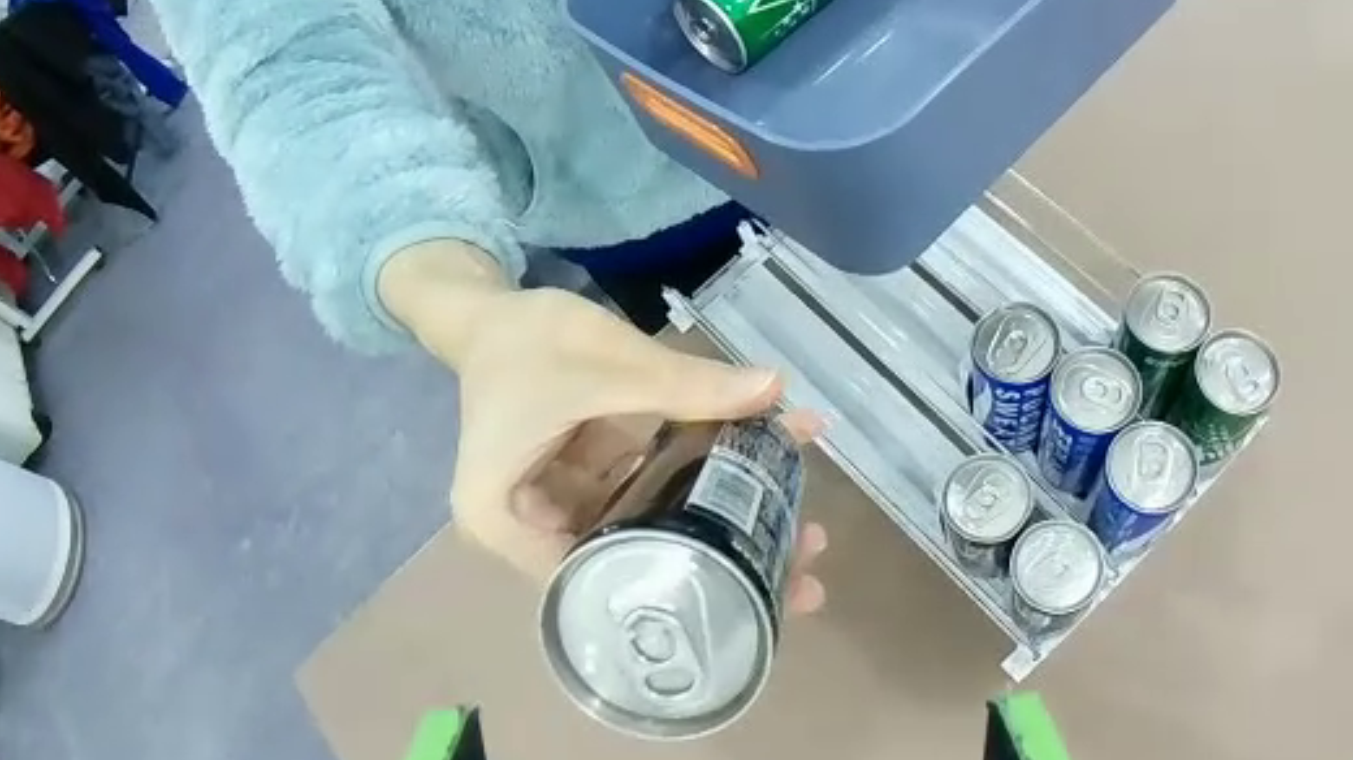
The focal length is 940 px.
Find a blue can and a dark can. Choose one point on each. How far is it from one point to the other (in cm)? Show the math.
Blue can: pixel (1094, 381), depth ≈ 49.4 cm
Dark can: pixel (662, 607), depth ≈ 19.6 cm
Offset across the image ≈ 22.2 cm
Depth offset = 49.4 - 19.6 = 29.8 cm
Total distance = √(offset across the image² + depth offset²) = √(22.2² + 29.8²) = 37.2 cm
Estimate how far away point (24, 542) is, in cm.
171.7
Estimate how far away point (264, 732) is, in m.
1.650
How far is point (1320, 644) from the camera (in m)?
0.538
